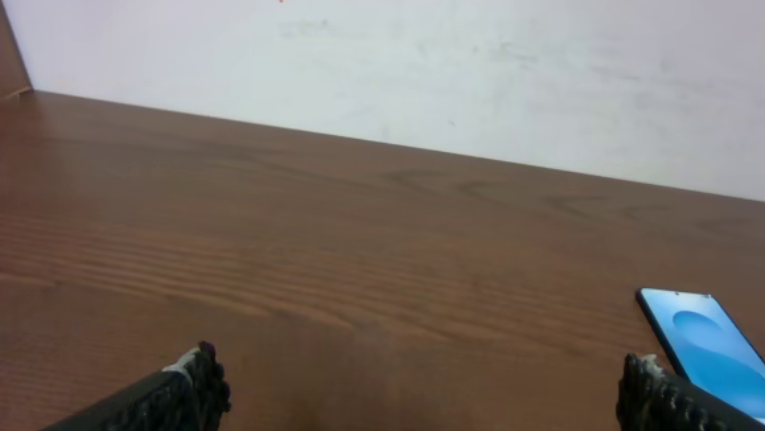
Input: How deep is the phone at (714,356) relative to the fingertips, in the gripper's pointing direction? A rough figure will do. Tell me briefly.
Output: Estimated 183 mm.
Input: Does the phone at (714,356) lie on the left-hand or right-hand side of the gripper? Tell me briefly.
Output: Going by the photo, right.
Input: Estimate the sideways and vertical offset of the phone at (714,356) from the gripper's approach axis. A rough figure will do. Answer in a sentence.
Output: It's 224 mm to the right and 161 mm down in the gripper's frame.
